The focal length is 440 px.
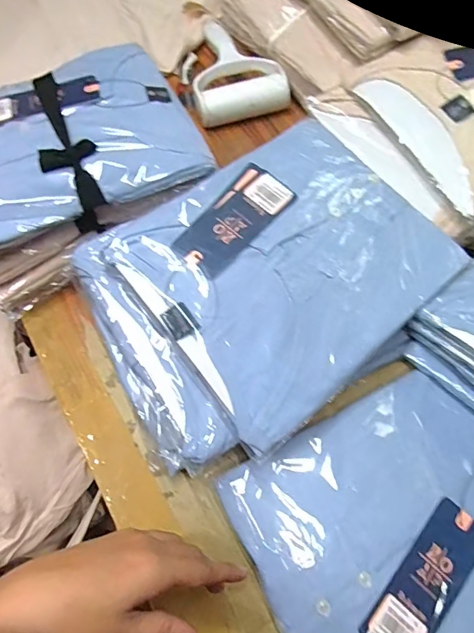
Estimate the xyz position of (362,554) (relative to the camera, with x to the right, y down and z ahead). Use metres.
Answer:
(0.095, 0.181, 0.332)

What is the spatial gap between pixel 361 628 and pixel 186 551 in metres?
0.14

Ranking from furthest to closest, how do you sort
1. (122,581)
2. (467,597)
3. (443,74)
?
(443,74), (467,597), (122,581)

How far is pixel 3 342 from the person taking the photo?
0.64 metres

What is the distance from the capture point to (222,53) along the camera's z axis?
55.5cm

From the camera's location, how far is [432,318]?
1.235 ft

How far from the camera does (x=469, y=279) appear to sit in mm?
384

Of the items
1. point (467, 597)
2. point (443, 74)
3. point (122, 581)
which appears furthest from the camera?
point (443, 74)

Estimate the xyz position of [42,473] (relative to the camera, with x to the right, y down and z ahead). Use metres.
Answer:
(-0.258, 0.207, 0.578)

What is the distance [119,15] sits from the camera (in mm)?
647

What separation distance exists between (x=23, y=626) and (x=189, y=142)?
384 mm

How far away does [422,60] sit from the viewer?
45.5 centimetres

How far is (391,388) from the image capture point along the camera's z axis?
0.40 metres

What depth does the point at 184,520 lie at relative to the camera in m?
0.37

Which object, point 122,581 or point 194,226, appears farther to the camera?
point 194,226

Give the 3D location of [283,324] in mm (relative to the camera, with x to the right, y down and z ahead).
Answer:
(38, 7, 358)

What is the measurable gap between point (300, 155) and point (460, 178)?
0.15m

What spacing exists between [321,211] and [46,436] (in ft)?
1.50

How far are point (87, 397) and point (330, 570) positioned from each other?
0.834 ft

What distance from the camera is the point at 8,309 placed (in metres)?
0.42

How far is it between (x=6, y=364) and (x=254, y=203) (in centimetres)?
44.0

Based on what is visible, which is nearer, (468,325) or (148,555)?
(148,555)
